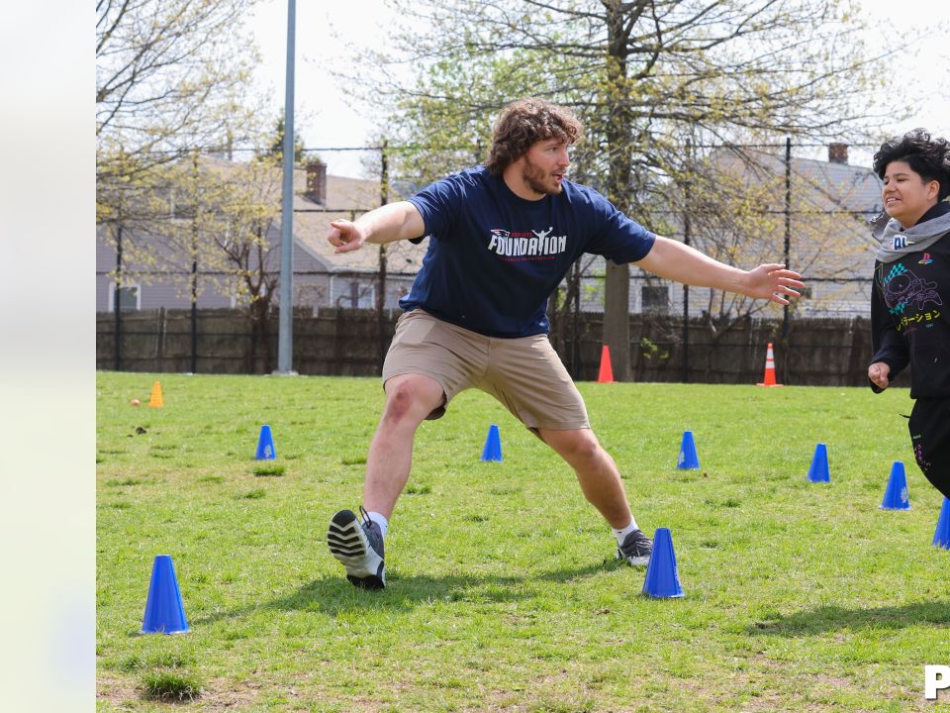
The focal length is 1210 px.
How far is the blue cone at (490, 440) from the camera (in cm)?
867.2
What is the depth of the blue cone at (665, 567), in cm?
480.9
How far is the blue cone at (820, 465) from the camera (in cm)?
795.3
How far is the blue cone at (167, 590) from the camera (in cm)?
420.3
